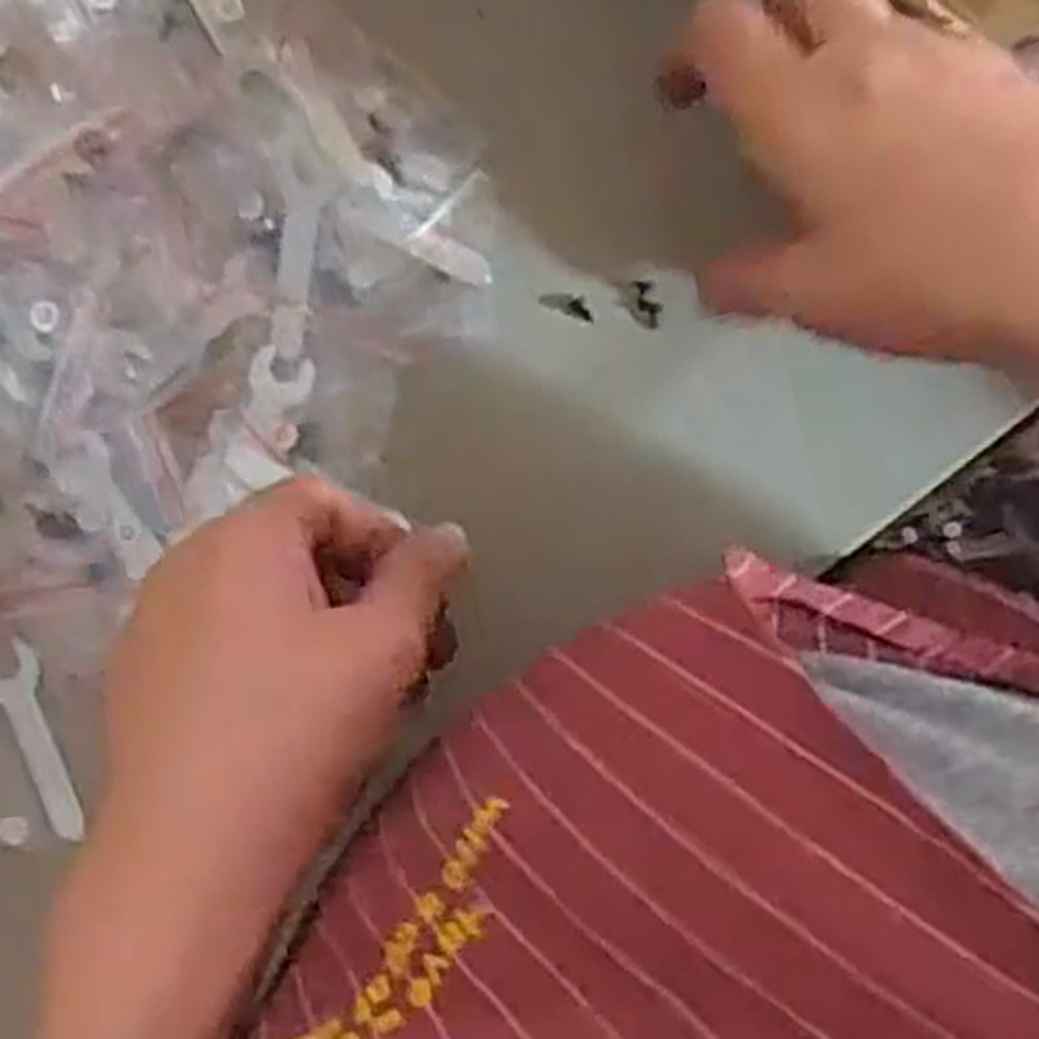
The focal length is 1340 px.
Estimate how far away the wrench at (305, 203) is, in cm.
45.0
